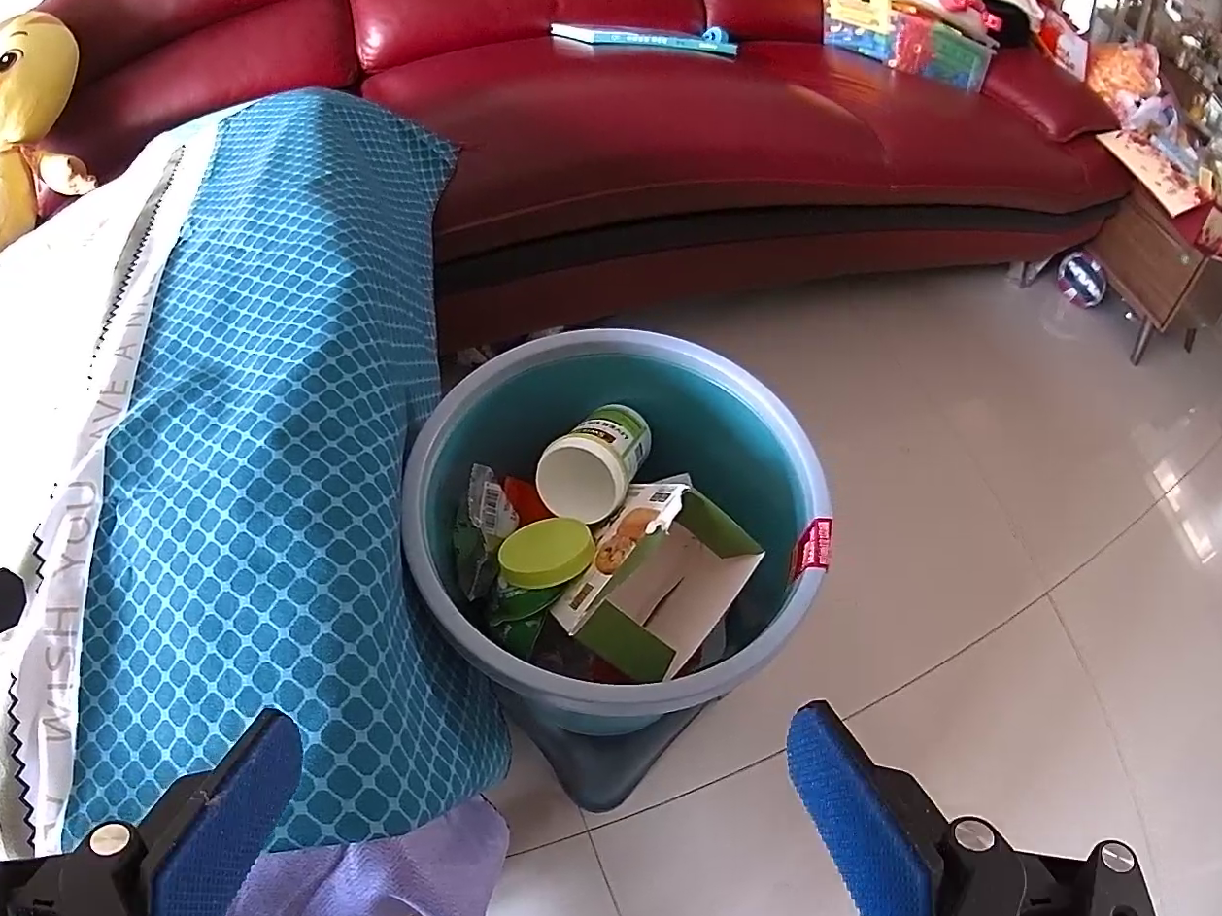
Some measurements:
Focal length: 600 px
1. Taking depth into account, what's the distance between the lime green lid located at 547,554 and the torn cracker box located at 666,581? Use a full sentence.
Between the lime green lid located at 547,554 and the torn cracker box located at 666,581, the distance is 2.7 in.
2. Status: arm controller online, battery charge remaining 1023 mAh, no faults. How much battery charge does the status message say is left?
1023 mAh
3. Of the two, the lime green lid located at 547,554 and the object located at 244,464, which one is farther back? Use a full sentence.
For the lime green lid located at 547,554 versus the object located at 244,464, the deeper object is the lime green lid.
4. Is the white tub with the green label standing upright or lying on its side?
It is lying tilted on its side.
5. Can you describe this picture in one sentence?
A gripper with two blue-padded fingers is in a living room, above a round bin holding discarded packaging, with a blue patterned cloth to the left and a red couch behind.
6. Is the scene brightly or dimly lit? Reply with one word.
Brightly
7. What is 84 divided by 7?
It is 12
